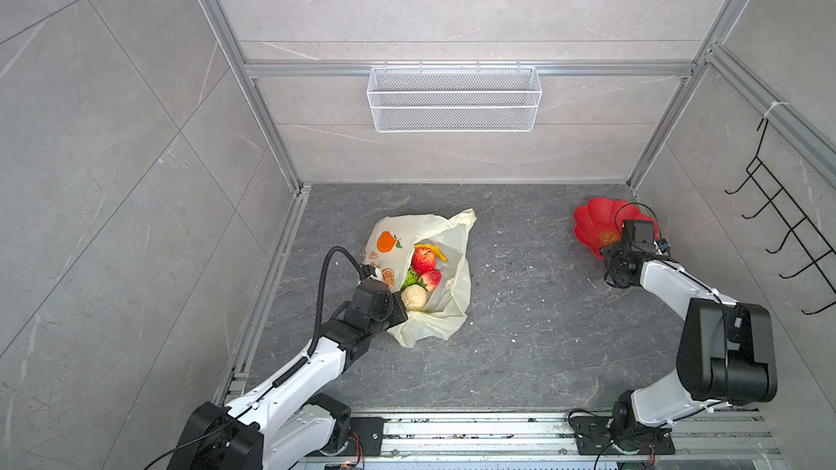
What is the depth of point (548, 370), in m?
0.844
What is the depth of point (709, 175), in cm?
93.6
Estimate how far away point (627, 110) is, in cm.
105.8
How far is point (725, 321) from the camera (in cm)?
49.6
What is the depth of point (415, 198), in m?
1.195
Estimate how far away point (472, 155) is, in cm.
117.3
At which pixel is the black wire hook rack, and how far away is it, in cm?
(788, 210), 72.0 cm
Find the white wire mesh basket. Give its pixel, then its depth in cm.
(430, 103), 95.4 cm
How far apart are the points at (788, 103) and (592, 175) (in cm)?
56.9
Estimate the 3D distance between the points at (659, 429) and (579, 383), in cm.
20.2
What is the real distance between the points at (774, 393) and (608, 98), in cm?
80.2
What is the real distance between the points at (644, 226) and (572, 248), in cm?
33.3
